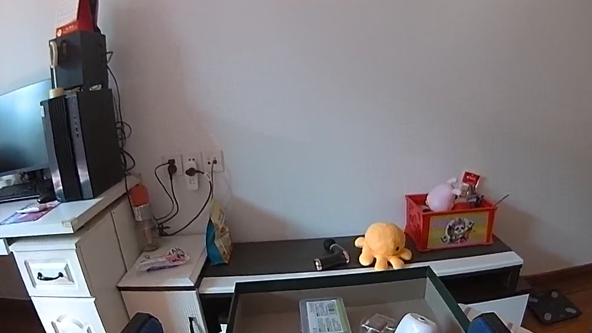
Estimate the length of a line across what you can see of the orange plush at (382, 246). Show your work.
Real size ~ 16.0 cm
Edge pixels: (361, 252), (404, 241)
Apparent size = sqrt((404 - 361)**2 + (252 - 241)**2) = 44 px
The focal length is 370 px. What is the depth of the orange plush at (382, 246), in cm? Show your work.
Depth = focal length * real size / apparent size = 370 * 16.0 / 44 = 134.5 cm
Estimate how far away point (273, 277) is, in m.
1.24
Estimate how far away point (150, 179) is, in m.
1.40
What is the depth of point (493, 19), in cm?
129.3
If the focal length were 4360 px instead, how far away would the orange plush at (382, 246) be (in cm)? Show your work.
Depth = focal length * real size / apparent size = 4360 * 16.0 / 44 = 1585.5 cm
